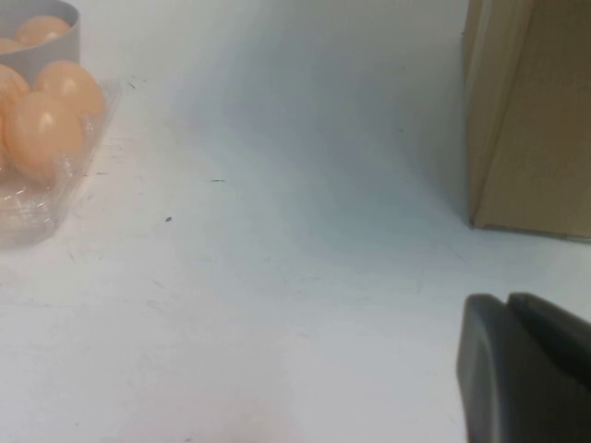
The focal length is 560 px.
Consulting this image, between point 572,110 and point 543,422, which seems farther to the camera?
point 572,110

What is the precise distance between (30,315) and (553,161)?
27.7 centimetres

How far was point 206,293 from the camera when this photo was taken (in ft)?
0.970

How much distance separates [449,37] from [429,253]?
298 mm

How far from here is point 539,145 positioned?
0.279m

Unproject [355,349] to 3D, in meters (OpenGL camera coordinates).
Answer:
(0.032, -0.058, -0.266)

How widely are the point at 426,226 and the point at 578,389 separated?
0.257 metres

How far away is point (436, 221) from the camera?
333 mm

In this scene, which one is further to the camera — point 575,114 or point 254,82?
point 254,82

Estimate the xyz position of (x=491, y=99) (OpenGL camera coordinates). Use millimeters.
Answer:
(107, 68, -295)

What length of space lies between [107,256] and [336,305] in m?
0.134

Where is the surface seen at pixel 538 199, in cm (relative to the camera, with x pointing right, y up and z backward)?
(13.5, 1.5, -30.2)

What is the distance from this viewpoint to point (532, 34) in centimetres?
24.4

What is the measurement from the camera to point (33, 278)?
30.8cm

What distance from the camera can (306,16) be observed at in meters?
0.580

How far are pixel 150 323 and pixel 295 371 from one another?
0.079 meters

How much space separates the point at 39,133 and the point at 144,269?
0.106m

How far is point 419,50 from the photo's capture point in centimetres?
50.9

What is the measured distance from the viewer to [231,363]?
26.2cm

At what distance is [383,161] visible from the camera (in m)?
0.380

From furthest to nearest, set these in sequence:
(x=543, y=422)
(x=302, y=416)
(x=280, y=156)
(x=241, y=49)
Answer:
(x=241, y=49)
(x=280, y=156)
(x=302, y=416)
(x=543, y=422)

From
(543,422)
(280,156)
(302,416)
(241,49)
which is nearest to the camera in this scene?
(543,422)

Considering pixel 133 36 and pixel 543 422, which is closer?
pixel 543 422
